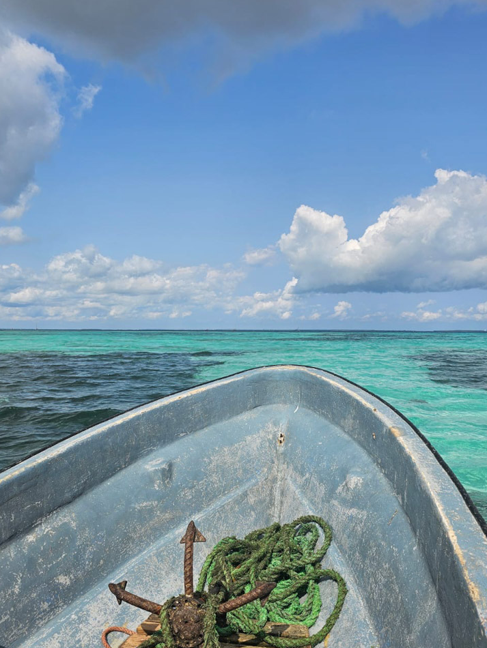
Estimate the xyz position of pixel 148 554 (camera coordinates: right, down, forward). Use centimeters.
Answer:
(-64, 156, 304)

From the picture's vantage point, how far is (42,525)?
2628 mm

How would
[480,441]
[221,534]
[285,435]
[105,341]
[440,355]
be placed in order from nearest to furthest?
1. [221,534]
2. [285,435]
3. [480,441]
4. [440,355]
5. [105,341]

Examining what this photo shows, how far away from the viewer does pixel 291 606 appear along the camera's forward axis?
2611mm

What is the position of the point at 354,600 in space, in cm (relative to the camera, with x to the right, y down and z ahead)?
(61, 154, 248)

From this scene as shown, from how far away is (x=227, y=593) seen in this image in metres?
2.60

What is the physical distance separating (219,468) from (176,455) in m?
0.39

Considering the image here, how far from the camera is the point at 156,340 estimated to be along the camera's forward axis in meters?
51.5

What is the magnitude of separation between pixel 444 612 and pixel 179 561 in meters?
1.93

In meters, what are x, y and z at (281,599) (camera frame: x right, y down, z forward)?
(0.22, 1.62, 2.61)

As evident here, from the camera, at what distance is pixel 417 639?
6.15ft

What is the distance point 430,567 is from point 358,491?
98cm

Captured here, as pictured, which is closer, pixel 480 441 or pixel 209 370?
pixel 480 441

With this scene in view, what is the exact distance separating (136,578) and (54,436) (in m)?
6.23

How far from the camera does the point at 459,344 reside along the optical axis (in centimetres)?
4565

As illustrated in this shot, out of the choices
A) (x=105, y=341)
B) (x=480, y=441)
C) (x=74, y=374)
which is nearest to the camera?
(x=480, y=441)

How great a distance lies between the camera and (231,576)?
8.81 feet

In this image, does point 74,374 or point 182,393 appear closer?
point 182,393

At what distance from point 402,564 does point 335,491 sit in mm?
979

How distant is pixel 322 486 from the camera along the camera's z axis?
333 cm

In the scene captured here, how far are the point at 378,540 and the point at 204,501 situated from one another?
147 cm

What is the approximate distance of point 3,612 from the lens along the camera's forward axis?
2.30 m

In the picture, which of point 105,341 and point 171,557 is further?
point 105,341
